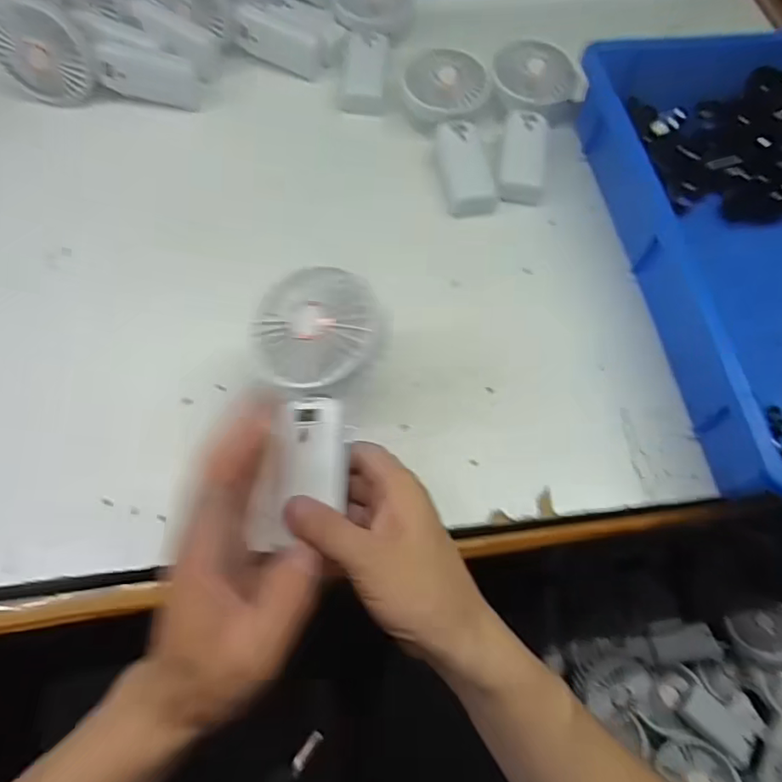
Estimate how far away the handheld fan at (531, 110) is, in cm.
55.2
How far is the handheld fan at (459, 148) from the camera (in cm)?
54.9
